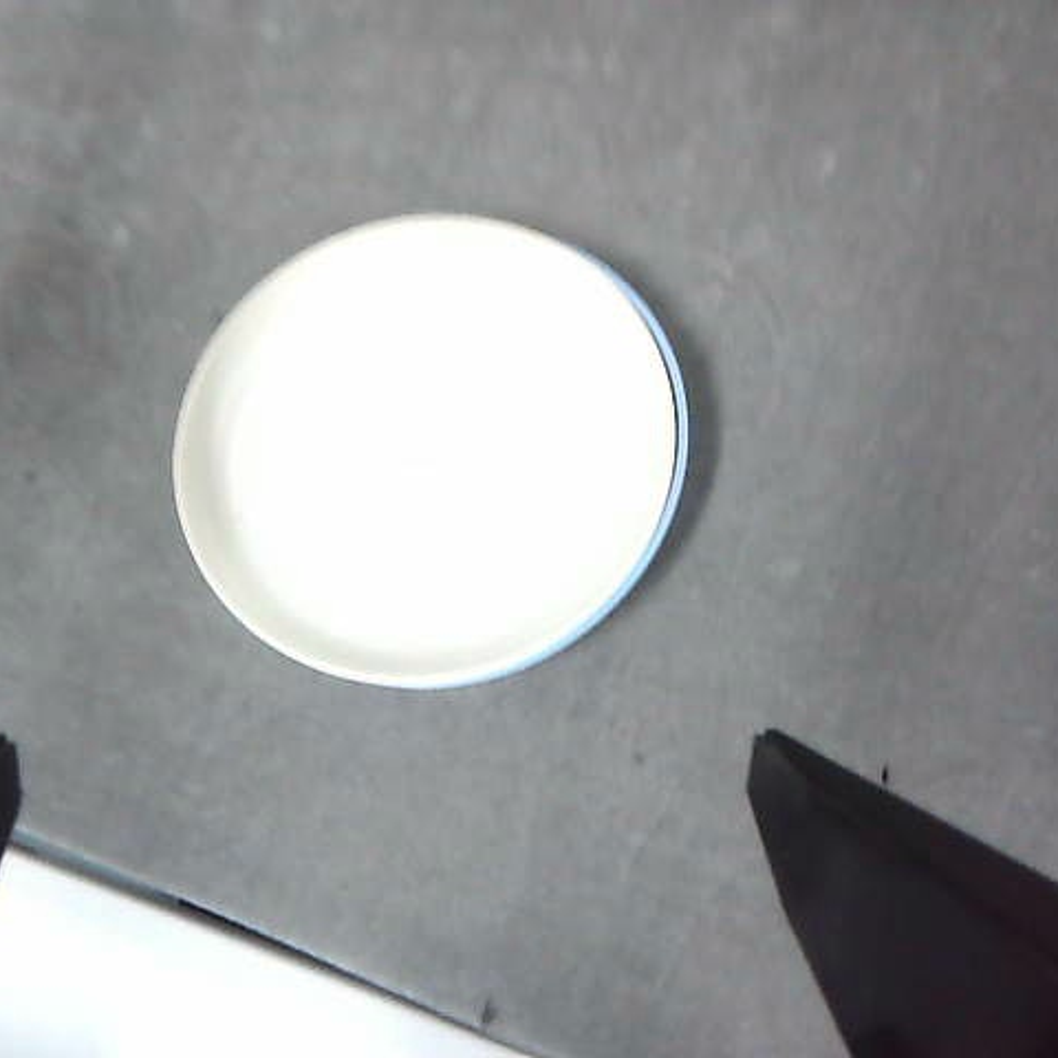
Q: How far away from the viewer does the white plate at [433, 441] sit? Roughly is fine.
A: Roughly 43 centimeters
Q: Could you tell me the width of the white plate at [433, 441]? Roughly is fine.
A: Roughly 22 centimeters
